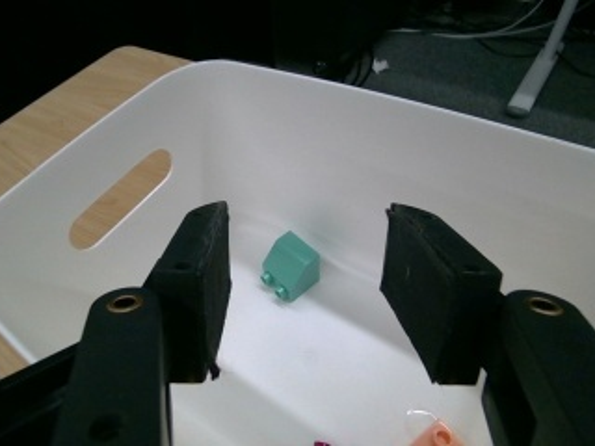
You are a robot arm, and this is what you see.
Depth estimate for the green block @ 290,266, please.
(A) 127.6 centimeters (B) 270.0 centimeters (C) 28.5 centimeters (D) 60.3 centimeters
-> C
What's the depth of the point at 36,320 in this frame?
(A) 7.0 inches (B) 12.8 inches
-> A
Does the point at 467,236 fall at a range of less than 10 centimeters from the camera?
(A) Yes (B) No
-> B
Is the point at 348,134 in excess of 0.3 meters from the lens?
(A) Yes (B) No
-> B
